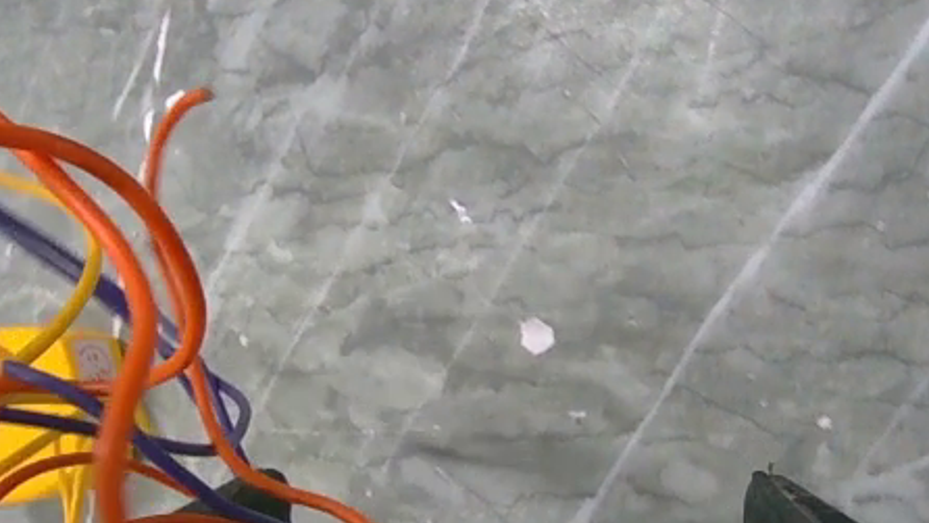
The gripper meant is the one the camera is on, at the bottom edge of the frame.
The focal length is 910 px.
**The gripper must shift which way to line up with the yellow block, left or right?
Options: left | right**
left

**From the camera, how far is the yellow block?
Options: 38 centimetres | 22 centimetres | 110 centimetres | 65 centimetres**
22 centimetres

